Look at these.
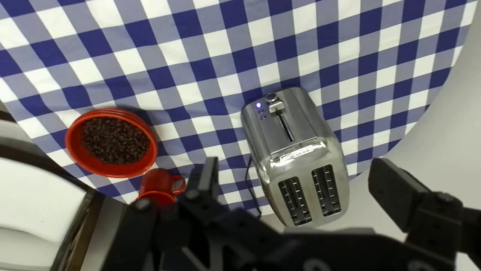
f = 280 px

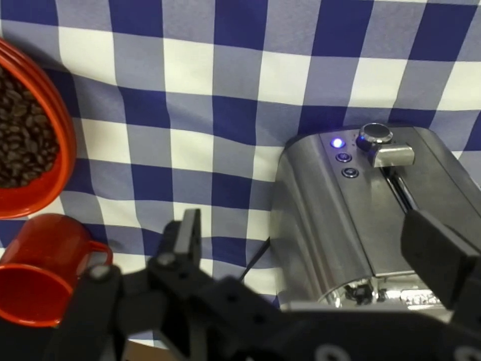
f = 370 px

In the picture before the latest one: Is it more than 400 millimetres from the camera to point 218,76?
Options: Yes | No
Yes
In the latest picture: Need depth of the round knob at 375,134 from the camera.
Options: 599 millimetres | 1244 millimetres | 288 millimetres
288 millimetres
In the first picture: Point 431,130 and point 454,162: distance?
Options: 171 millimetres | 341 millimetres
171 millimetres
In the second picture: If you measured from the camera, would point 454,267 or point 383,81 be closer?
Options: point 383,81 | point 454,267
point 454,267
